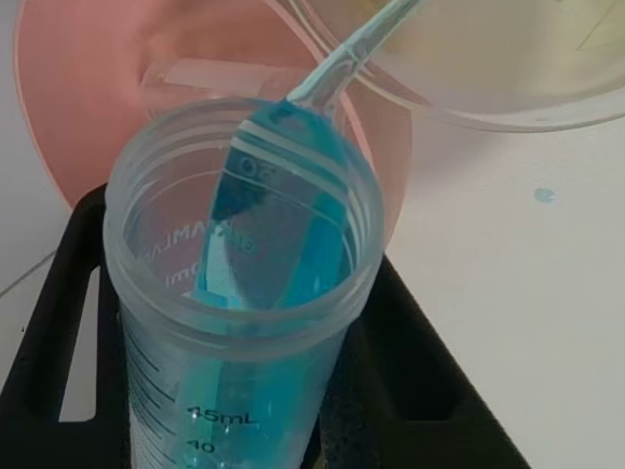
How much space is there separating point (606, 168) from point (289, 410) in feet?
0.596

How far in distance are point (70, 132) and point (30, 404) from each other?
21.2 centimetres

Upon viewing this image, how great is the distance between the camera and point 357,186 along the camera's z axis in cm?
10.6

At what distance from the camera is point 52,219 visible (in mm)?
409

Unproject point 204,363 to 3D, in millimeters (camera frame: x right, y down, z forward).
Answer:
(-14, 17, 90)

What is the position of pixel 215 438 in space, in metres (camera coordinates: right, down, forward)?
(-0.014, 0.030, 0.102)

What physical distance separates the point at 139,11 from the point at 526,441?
25.3 centimetres

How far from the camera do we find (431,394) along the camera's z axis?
8.8 cm

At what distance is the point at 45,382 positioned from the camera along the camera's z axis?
3.20 inches

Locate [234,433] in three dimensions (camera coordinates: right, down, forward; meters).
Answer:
(-0.011, 0.029, 0.101)

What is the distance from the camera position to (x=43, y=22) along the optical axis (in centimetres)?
23.3

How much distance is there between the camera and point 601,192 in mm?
254

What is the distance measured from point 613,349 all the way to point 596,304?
0.021 meters

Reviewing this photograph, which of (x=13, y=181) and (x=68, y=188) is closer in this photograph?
(x=68, y=188)

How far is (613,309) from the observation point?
10.91 inches

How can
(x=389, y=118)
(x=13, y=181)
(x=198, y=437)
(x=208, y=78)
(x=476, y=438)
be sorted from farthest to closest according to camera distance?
(x=13, y=181) > (x=208, y=78) > (x=389, y=118) > (x=198, y=437) > (x=476, y=438)

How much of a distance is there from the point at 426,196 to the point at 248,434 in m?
0.202

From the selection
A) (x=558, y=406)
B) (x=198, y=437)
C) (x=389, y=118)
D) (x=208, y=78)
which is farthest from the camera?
(x=558, y=406)

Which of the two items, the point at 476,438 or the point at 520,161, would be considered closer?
the point at 476,438

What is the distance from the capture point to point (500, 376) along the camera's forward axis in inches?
12.87

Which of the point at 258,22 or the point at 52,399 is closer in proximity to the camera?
the point at 52,399

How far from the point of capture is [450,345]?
33.2 cm

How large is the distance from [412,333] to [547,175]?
0.593 ft
